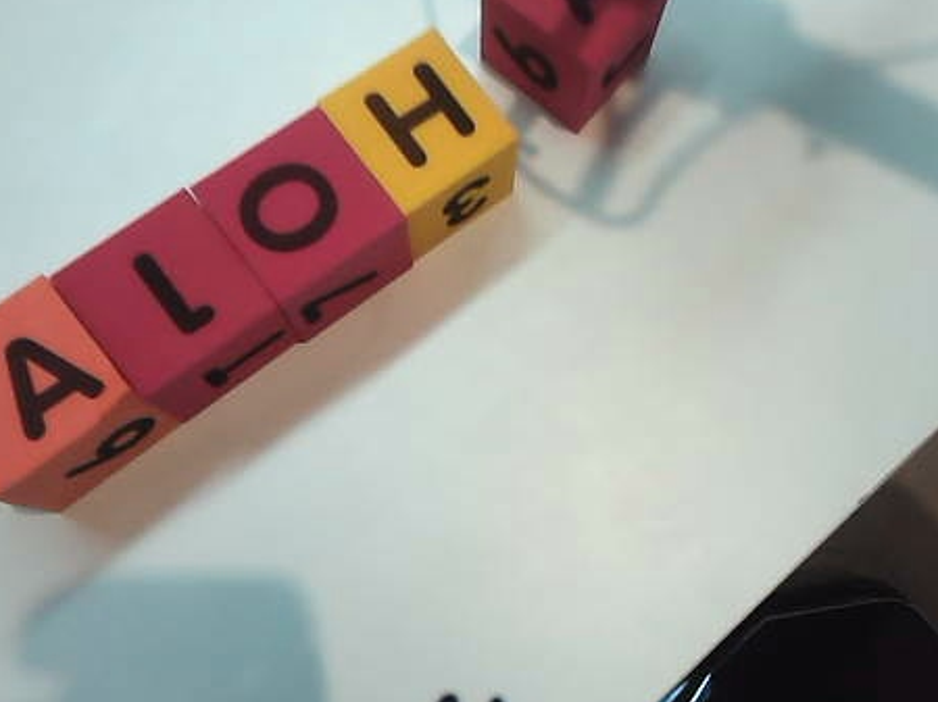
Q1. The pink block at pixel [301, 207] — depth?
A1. 30 centimeters

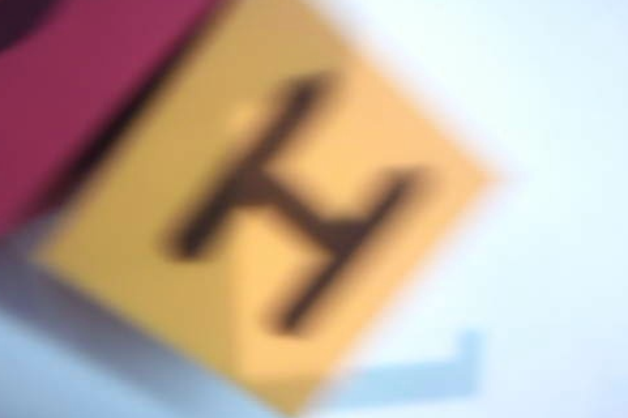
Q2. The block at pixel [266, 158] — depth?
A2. 8 centimeters

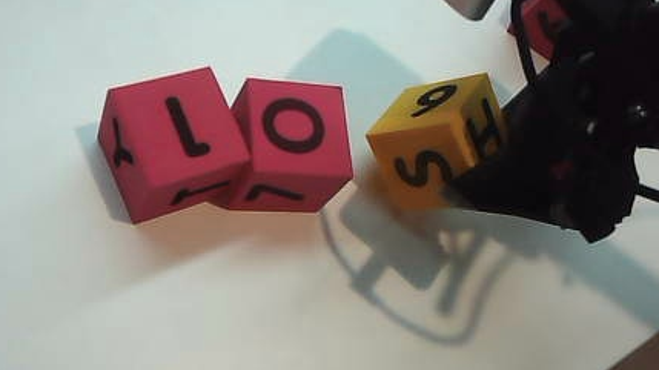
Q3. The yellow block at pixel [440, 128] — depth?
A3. 33 centimeters

